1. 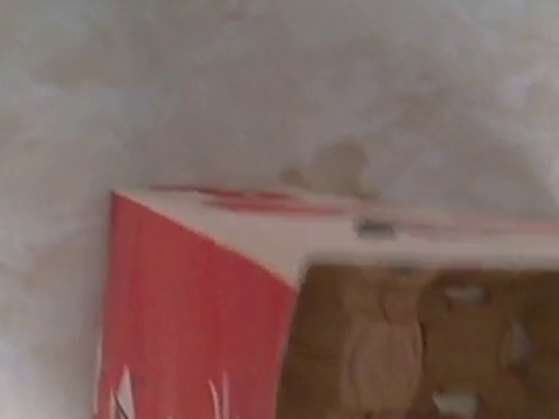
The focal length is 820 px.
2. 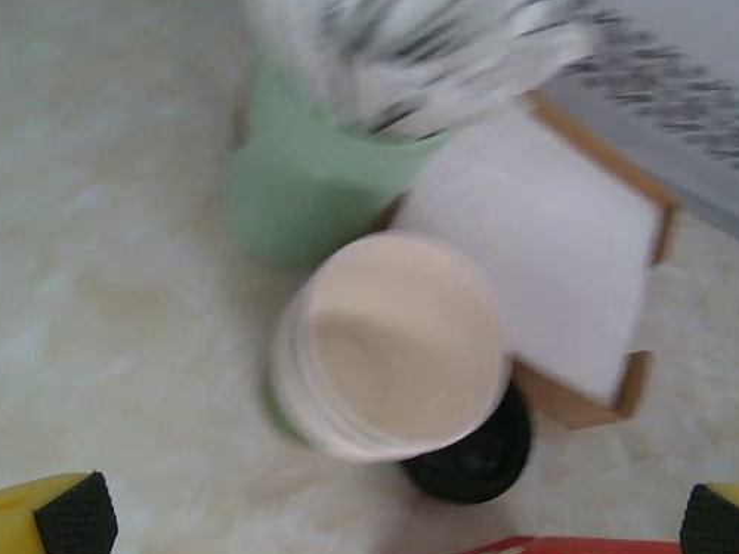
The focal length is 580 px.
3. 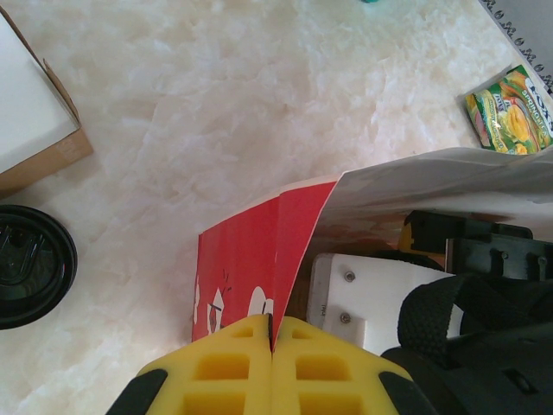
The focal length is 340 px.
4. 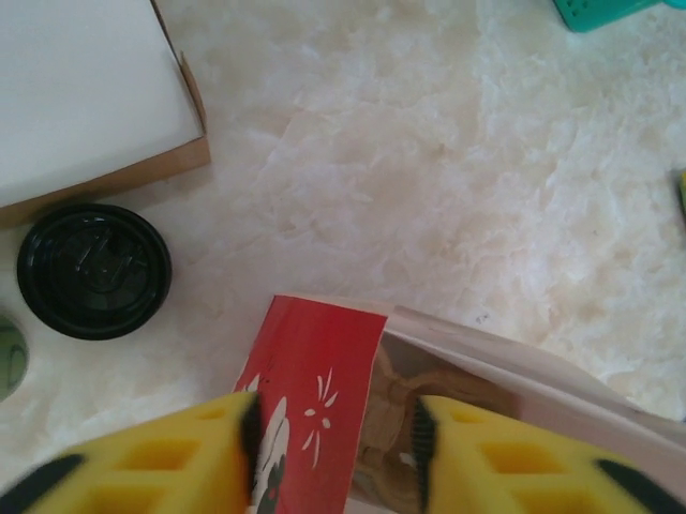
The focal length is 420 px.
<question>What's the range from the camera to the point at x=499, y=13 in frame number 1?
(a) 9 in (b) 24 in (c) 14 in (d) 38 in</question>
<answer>c</answer>
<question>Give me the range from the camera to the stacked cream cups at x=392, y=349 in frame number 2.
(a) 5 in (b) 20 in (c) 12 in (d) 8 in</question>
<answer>c</answer>
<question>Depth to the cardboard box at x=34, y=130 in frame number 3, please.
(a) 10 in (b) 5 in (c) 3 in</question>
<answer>a</answer>
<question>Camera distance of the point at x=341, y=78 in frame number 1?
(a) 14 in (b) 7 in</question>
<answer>a</answer>
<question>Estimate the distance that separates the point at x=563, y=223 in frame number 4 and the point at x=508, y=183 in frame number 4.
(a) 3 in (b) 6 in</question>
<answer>a</answer>
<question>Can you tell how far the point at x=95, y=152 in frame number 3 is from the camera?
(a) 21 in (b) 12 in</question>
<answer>b</answer>
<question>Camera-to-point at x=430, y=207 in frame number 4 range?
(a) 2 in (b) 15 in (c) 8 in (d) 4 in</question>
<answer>b</answer>
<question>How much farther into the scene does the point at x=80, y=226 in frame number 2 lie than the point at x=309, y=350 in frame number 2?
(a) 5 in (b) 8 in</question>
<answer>a</answer>
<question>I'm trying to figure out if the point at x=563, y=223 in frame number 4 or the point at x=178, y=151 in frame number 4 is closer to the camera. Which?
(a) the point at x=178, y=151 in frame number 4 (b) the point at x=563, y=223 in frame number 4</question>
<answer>a</answer>
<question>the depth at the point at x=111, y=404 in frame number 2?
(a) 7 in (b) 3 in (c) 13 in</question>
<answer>c</answer>
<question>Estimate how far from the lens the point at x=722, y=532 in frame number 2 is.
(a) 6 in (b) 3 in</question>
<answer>b</answer>
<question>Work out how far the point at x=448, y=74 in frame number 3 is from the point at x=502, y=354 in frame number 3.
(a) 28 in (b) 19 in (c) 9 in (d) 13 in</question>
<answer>b</answer>
